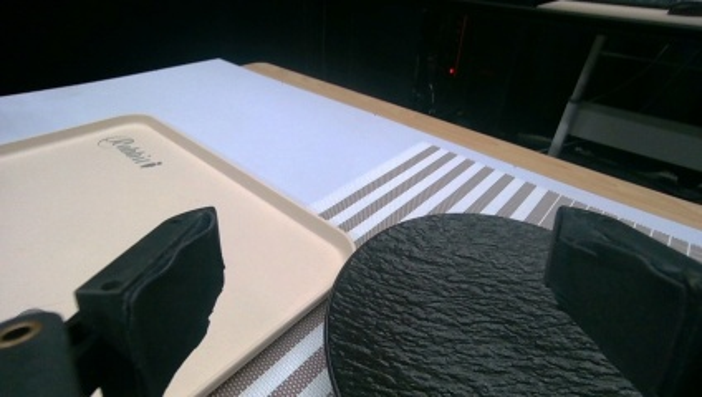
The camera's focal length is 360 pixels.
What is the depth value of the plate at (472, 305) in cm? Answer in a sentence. The depth is 23 centimetres.
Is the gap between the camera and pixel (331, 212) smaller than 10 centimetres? No.
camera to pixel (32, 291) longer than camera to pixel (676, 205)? No.
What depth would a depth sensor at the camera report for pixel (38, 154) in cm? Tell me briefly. Close to 37 centimetres.
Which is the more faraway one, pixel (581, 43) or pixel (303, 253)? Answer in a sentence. That's pixel (581, 43).
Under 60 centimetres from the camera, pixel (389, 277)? Yes.
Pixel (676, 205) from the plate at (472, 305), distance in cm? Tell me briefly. About 31 centimetres.
